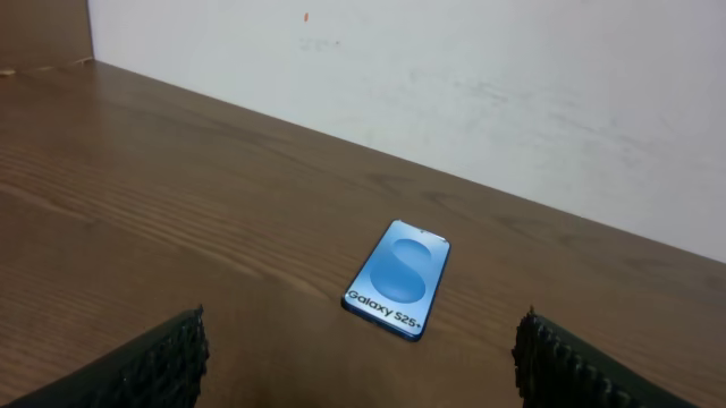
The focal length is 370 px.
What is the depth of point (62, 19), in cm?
55.5
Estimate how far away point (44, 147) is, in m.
0.39
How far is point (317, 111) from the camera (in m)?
0.60
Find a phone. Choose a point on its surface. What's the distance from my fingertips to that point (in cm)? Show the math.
Where the fingertips would meet: at (362, 334), depth ≈ 9.5 cm
Phone: at (389, 295), depth ≈ 33.5 cm
Ahead = object depth - fingertip depth = 33.5 - 9.5 = 24.0 cm
Right of the fingertips ≈ 2.2 cm
Down from the fingertips ≈ 4.9 cm
Total distance = sqrt(ahead^2 + right^2 + down^2) = sqrt(24.0^2 + 2.2^2 + 4.9^2) = 24.6 cm
